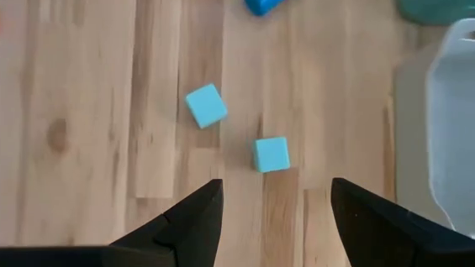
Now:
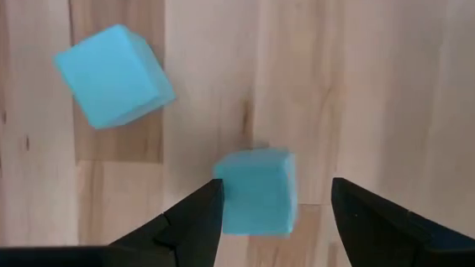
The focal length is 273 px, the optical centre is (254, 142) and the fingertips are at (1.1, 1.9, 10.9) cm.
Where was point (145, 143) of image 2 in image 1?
[211, 138]
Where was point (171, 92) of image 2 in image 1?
[226, 112]
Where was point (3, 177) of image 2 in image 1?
[137, 157]
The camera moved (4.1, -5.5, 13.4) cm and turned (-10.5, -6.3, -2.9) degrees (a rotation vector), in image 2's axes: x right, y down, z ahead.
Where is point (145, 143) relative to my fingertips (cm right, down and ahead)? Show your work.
In image 1: (211, 138)
Lens distortion: small
Corrected for the turn = (211, 138) rotated by (10.5, 6.3, 2.9) degrees = (242, 86)
Disparity in x = 242 - 145 = 97 px
Pixels from centre = 242 - 254 = -12 px
Depth = (focal length * move right - pixels from centre * move ahead) / disparity = (273 * 4.1 - (-12) * 13.4) / 97 = (1119.3 - (-160.8)) / 97 = 1280.1 / 97 = 13.2 cm
Right of the camera = (x - centre x) * depth / focal length = (145 - 254) * 13.2 / 273 = -5.3 cm
Down from the camera = (y - centre y) * depth / focal length = (143 - 142) * 13.2 / 273 = 0.0 cm
From the fingertips = (right, down, depth) - fingertips = (-5.3, 0.0, 13.2) - (1.1, 1.9, 10.9) = (-6.4, -1.9, 2.3) cm
Is that point where the fingertips would close? no
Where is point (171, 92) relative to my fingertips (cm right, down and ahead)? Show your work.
In image 1: (226, 112)
Lens distortion: small
Corrected for the turn = (226, 112) rotated by (10.5, 6.3, 2.9) degrees = (259, 59)
Disparity in x = 259 - 171 = 88 px
Pixels from centre = 259 - 254 = 5 px
Depth = (focal length * move right - pixels from centre * move ahead) / disparity = (273 * 4.1 - 5 * 13.4) / 88 = (1119.3 - 67) / 88 = 1052.3 / 88 = 12.0 cm
Right of the camera = (x - centre x) * depth / focal length = (171 - 254) * 12.0 / 273 = -3.6 cm
Down from the camera = (y - centre y) * depth / focal length = (92 - 142) * 12.0 / 273 = -2.2 cm
From the fingertips = (right, down, depth) - fingertips = (-3.6, -2.2, 12.0) - (1.1, 1.9, 10.9) = (-4.7, -4.1, 1.1) cm
Is that point where the fingertips would close? no
